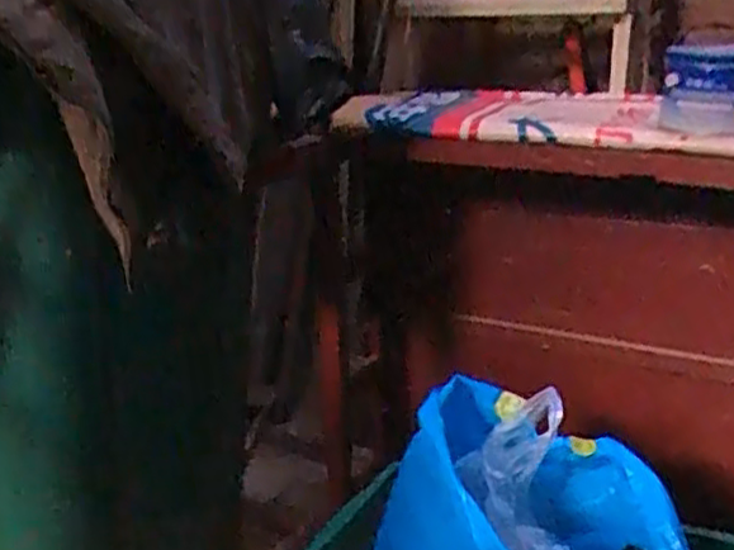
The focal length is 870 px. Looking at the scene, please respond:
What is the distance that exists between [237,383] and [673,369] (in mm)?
904

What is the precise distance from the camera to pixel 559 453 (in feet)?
3.16

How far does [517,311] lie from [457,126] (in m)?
0.41

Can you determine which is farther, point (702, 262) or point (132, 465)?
point (132, 465)

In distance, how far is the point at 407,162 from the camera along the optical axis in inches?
46.35

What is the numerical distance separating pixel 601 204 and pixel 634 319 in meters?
0.25

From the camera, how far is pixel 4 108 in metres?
0.80

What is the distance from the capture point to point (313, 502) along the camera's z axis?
144.8 cm

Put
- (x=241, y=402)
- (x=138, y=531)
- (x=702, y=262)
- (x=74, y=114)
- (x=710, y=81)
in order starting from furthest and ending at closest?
(x=241, y=402) > (x=138, y=531) > (x=702, y=262) > (x=710, y=81) > (x=74, y=114)

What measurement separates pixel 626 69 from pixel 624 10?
0.11 m

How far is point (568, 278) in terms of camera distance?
1351 mm

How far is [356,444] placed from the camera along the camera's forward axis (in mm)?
1723

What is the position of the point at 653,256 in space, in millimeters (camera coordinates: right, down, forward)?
(409, -26, 1231)

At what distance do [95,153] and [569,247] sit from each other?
0.72 metres

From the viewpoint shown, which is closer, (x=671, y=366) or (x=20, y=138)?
(x=20, y=138)

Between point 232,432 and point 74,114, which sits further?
point 232,432

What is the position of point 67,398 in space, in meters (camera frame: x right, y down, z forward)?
(-0.458, 0.189, 1.338)

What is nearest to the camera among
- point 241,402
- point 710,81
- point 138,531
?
point 710,81

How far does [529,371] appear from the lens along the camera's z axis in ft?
4.58

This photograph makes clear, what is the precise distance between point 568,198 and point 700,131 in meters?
0.23

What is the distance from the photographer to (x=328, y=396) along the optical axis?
174.8 centimetres

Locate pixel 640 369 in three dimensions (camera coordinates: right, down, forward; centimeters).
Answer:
(41.8, 14.4, 131.6)

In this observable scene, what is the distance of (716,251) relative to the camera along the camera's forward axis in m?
1.17
